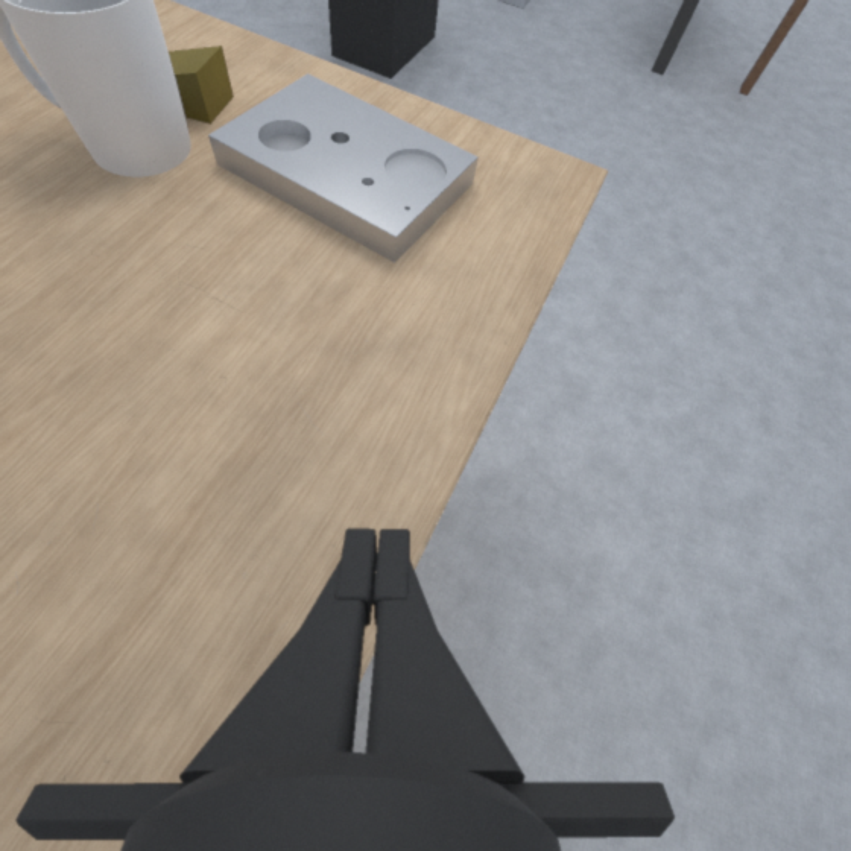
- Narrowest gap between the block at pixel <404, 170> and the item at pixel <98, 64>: 0.025 m
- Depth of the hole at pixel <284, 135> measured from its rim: 0.012 m
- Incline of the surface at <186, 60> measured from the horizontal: 16 deg
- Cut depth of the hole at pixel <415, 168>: 0.005 m
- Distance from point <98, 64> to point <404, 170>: 0.223 m
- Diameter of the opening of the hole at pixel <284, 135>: 0.044 m
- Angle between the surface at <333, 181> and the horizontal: 0 deg
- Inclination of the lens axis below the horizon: 62 deg
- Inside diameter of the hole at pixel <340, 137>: 0.016 m
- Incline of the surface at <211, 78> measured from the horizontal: 90 deg
